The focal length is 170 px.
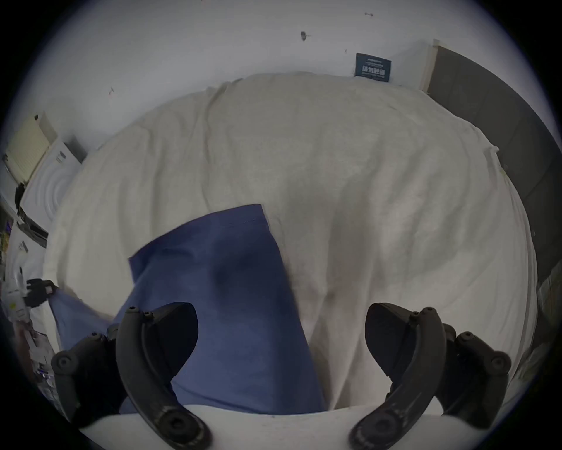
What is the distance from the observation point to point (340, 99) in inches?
11.39

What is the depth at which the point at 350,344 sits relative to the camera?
0.324ft

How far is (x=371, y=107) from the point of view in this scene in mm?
269

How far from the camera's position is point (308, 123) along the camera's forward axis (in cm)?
23.4

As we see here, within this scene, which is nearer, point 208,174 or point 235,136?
point 208,174

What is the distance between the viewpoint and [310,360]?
0.096 m

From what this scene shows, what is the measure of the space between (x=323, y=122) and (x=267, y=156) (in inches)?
4.86

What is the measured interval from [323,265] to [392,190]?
0.400ft

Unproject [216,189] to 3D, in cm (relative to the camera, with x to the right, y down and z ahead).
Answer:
(-7.4, -4.1, 18.0)

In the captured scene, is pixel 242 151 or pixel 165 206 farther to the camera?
pixel 242 151

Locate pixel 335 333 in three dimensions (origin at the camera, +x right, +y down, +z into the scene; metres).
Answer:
(0.041, 0.081, 0.104)

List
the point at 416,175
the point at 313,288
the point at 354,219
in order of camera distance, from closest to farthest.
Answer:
the point at 313,288 → the point at 354,219 → the point at 416,175

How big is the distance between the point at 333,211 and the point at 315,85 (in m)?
0.415

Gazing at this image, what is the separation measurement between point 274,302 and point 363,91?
0.536 metres

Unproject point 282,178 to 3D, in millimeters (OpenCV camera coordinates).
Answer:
(1, -51, 178)

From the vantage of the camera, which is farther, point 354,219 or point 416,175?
point 416,175

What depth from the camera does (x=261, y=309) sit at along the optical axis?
116 millimetres

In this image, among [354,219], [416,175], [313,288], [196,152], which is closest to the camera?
[313,288]

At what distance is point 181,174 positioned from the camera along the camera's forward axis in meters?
0.203

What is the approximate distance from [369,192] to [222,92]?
0.496m

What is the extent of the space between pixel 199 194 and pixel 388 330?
22.2 centimetres

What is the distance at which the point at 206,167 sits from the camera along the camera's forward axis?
0.662 feet

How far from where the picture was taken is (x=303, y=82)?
0.365 m
